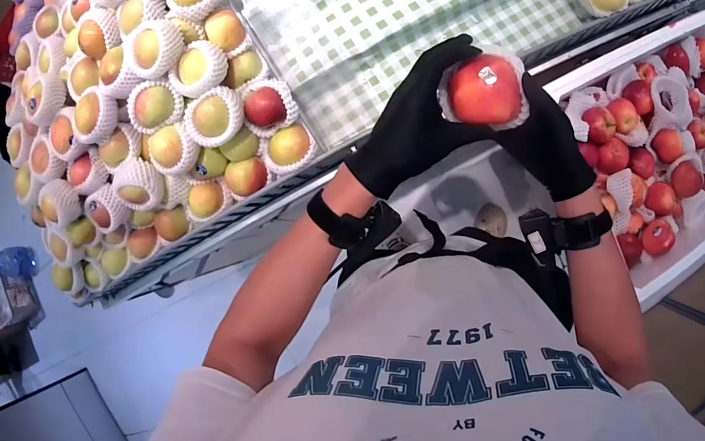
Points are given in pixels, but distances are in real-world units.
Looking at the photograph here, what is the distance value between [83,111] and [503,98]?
582 millimetres

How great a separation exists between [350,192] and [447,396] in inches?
8.17

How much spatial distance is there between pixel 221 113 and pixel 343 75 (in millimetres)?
213

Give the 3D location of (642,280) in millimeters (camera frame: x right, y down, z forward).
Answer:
(589, 132, 617)

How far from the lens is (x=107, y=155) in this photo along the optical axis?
55.4 centimetres

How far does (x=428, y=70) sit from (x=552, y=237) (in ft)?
0.754

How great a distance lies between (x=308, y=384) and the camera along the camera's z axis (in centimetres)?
26.6

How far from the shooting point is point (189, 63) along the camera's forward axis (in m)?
0.479

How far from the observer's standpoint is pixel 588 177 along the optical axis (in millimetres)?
353

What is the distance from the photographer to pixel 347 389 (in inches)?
9.97

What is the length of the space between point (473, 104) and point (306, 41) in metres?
0.347

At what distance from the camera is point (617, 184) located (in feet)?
2.054

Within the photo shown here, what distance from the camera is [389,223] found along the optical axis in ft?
1.410

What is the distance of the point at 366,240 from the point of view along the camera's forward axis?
42.5cm

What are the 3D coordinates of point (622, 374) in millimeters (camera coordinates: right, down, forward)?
(281, 168, 308)

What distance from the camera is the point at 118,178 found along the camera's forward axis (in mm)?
541

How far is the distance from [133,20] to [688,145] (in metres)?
1.104

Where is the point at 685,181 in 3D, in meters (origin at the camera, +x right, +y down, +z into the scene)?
(0.703, -0.073, 0.583)
